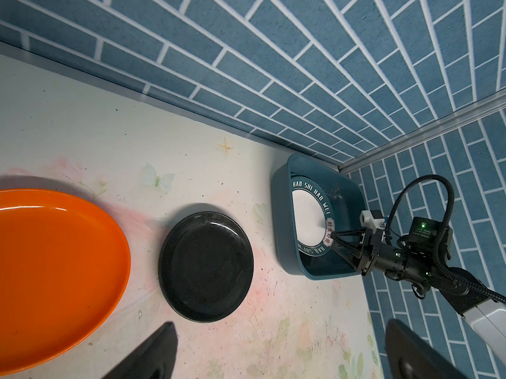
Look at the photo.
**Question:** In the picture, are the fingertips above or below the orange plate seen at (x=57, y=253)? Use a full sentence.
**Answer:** The fingertips appear below the orange plate seen at (x=57, y=253) in the picture.

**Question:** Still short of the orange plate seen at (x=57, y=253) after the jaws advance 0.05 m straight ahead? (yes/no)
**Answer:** Yes

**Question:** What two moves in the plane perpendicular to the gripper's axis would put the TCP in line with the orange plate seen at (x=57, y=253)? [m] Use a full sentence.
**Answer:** The sideways and vertical offset from the gripper's axis to the orange plate seen at (x=57, y=253) is 0.232 m left and 0.054 m down.

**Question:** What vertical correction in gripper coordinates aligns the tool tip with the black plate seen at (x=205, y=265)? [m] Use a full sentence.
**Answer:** The up/down offset of the black plate seen at (x=205, y=265) from the tool axis, in the gripper's own frame, is 0.137 m down.

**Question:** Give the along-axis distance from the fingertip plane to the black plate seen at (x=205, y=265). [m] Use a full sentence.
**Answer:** Depth-wise, along the approach, the black plate seen at (x=205, y=265) lies in front of the fingers by 0.186 m.

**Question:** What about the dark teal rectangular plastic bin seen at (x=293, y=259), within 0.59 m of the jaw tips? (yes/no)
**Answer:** Yes

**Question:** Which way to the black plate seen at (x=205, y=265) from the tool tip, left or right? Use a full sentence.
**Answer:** To bring the tool in line with the black plate seen at (x=205, y=265), nudge it left.

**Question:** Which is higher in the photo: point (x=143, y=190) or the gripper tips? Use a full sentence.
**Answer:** In the photo, point (x=143, y=190) appears higher than the gripper tips.

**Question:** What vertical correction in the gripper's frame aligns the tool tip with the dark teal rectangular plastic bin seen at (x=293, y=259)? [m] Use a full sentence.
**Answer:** The TCP, moving up or down in the tool frame to center on the dark teal rectangular plastic bin seen at (x=293, y=259), needs to go 0.171 m down.

